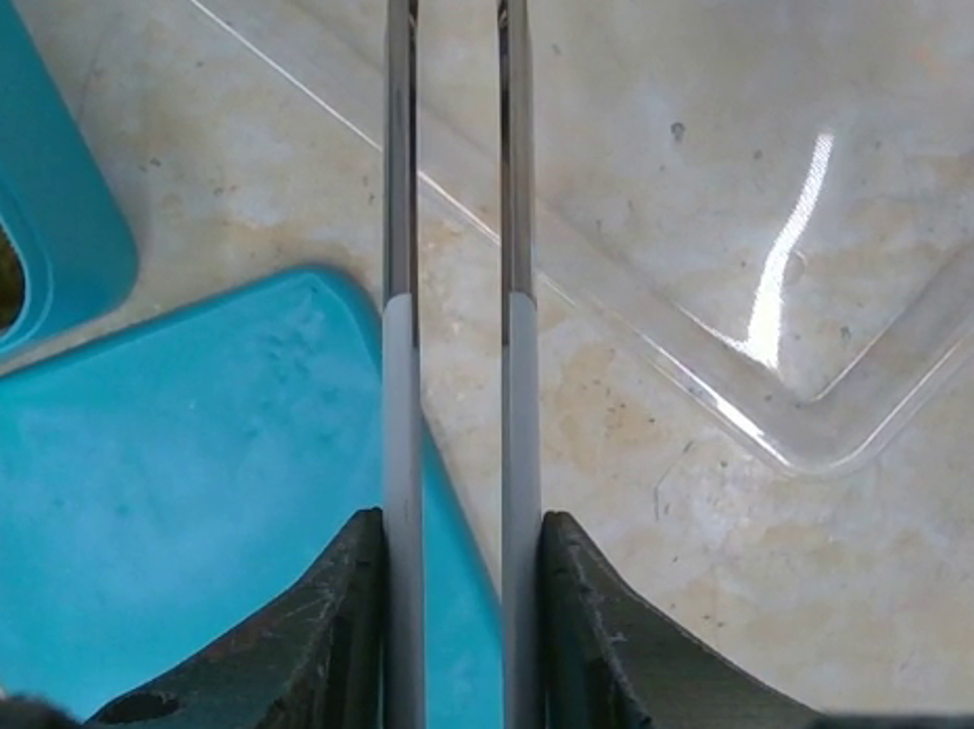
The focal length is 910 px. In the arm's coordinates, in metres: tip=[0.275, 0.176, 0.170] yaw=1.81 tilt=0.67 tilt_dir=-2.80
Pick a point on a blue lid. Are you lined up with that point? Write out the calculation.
Blue lid: at (126, 489)
Going straight down, the gripper lands at: (516, 370)
Offset right in the image: about -0.134 m
Offset up in the image: about -0.042 m
Image right, in the arm's axes = (cos(yaw), sin(yaw)) = (cos(1.81), sin(1.81)) = (-0.237, 0.972)
Image up, in the arm's axes = (-sin(yaw), cos(yaw)) = (-0.972, -0.237)
Move = offset right * image right + offset up * image up = -0.134 * (-0.237, 0.972) + (-0.042) * (-0.972, -0.237) = (0.073, -0.120) m
New position = tip + move = (0.275, 0.176) + (0.073, -0.120) = (0.348, 0.056) m
Length of the move = sqrt(0.073^2 + (-0.120)^2) = 0.140 m
Lined up (within 0.02 m)? 0.140 >= 0.02, so no
